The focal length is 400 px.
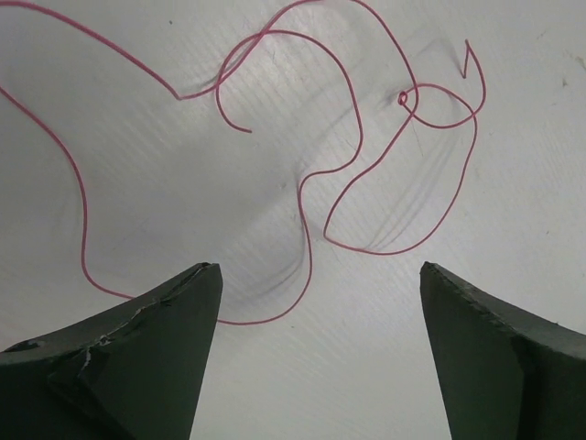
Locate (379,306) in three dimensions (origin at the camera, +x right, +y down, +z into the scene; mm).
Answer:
(54, 54, 243)

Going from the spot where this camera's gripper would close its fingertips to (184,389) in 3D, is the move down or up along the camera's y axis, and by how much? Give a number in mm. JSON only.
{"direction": "down", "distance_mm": 28}

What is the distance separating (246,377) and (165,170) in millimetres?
127

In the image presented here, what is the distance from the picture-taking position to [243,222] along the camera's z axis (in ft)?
0.654

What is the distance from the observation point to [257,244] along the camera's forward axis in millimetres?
205

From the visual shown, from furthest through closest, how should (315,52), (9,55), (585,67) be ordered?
(585,67), (315,52), (9,55)

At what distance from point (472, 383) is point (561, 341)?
28 mm

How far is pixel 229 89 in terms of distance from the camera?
0.177 metres

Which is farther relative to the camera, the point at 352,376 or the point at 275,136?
the point at 352,376

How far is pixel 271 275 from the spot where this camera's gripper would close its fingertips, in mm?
69

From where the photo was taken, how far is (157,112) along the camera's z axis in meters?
0.172

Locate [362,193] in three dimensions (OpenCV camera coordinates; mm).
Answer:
(38, -14, 213)

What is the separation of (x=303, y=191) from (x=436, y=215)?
0.284ft

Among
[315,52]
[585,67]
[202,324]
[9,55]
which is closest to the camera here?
[202,324]

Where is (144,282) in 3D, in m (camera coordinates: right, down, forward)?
(-0.070, 0.030, 0.195)

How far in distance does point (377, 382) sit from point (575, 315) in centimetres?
18.5

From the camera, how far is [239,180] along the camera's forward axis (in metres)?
0.192

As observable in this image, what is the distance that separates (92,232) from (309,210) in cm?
10.1

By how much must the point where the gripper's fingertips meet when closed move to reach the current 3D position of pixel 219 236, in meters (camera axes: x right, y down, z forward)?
(-0.046, -0.011, 0.050)

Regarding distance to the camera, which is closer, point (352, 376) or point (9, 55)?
point (9, 55)

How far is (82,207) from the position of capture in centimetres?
17.6

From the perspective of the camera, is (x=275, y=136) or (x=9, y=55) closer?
(x=9, y=55)

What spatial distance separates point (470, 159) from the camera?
227mm

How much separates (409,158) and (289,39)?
0.289ft

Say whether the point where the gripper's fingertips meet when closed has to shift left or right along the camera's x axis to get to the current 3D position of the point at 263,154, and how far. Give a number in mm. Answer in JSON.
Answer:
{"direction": "left", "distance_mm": 24}

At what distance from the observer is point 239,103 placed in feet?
0.592

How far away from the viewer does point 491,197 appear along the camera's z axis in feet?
0.790
